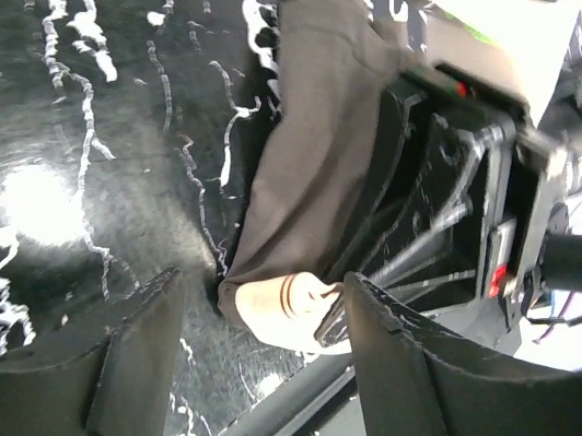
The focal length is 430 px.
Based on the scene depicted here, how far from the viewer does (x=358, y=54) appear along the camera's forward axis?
9.20 inches

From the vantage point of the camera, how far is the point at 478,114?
15.1cm

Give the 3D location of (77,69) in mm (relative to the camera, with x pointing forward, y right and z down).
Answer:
(162, -83, -58)

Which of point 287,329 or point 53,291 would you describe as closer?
point 53,291

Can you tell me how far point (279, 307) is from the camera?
190 mm

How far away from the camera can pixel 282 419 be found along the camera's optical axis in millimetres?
253

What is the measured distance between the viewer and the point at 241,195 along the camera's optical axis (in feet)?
0.709

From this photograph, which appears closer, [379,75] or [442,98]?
[442,98]

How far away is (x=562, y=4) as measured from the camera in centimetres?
13.5

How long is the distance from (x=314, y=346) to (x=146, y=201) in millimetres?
104

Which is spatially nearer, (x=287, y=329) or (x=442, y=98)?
(x=442, y=98)

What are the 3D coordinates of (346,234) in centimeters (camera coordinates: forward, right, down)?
(20.7, 2.6, 0.8)

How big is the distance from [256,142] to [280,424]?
0.166m

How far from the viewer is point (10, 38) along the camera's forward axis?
0.147 meters

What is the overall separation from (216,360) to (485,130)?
0.155 m

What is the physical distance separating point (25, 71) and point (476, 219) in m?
0.179

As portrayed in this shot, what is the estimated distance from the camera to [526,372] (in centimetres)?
6.8

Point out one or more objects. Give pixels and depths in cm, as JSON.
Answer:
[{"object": "beige striped waistband", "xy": [281, 307], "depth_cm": 19.0}, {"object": "dark olive-brown underwear", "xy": [316, 169], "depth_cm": 22.2}]
